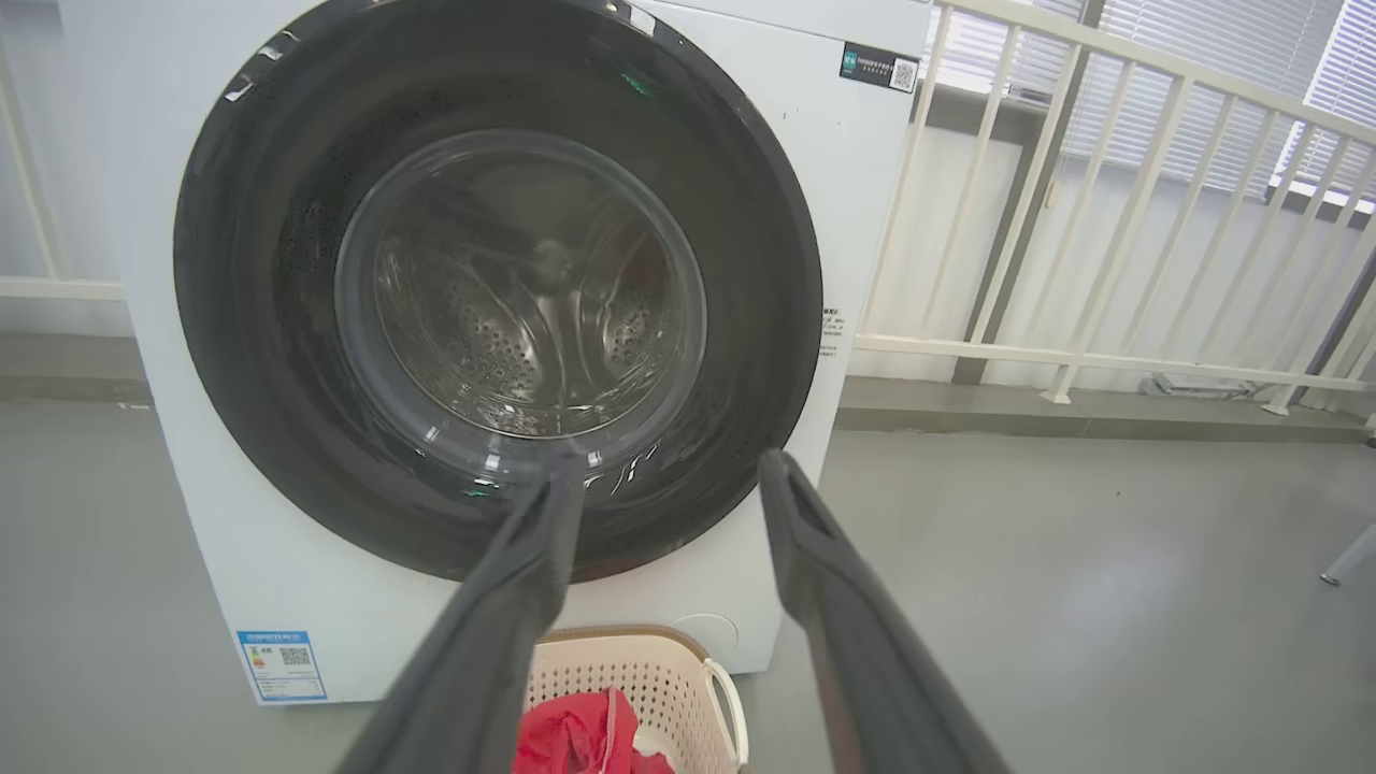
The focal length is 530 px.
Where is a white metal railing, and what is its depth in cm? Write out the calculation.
Location: (1077, 353)
Endpoints: (1114, 369), (1192, 63)
Apparent span = √((1192 - 1114)² + (369 - 63)²) = 316 px
True span ≈ 93.4 cm
Depth = focal length · true span / apparent span = 530 · 93.4 / 316 = 156.7 cm
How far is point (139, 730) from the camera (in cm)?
53.1
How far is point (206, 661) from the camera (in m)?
0.620
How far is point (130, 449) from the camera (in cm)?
101.3
